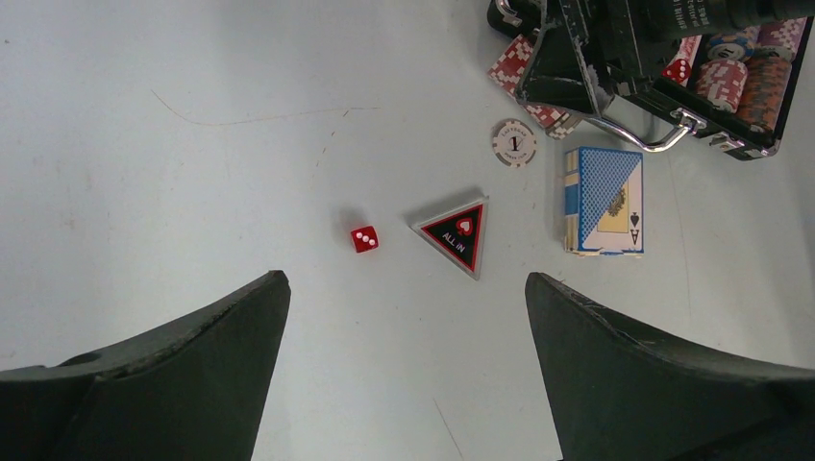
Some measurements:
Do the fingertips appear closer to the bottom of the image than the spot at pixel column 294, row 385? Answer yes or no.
no
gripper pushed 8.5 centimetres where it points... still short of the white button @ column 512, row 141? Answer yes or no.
yes
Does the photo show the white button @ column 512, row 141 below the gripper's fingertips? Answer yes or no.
no
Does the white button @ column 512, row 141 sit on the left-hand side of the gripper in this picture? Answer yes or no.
no
